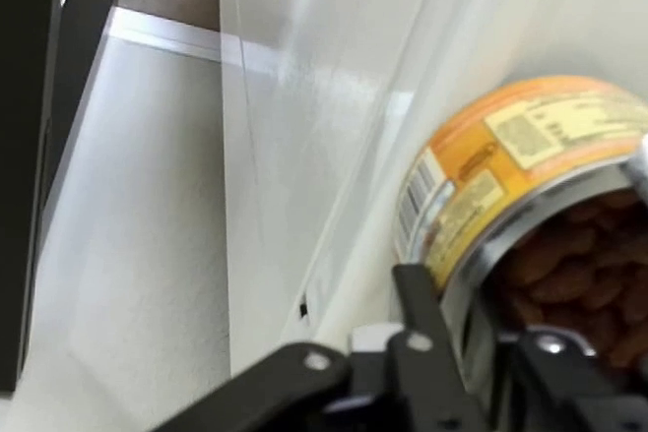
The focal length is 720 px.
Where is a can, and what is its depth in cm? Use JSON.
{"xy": [525, 154], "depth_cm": 15.7}
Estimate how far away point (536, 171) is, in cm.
15.1
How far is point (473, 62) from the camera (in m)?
0.19
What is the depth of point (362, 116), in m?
0.25
